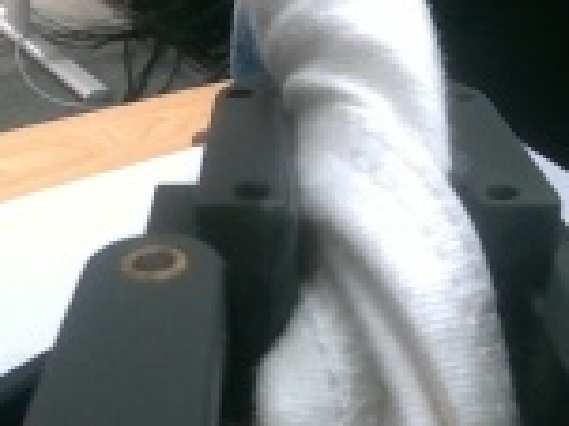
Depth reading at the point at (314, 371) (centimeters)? roughly 8.5 centimeters
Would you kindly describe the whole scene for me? A bunched-up piece of white fabric runs between the dark grey parts of what looks like a gripper. Behind it are a white surface and a strip of light wood-coloured surface. Some dark cables and a pale bar can be seen blurrily in the upper left.
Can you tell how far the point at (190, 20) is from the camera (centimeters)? roughly 215.0 centimeters
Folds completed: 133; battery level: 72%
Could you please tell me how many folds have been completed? 133 folds have been completed.
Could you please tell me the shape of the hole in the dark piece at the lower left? Round.
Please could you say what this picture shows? The picture shows a close-up of white fabric between dark grey gripper parts, with a white and wood-coloured surface behind.
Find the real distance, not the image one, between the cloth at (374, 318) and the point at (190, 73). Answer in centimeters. roughly 218.9 centimeters
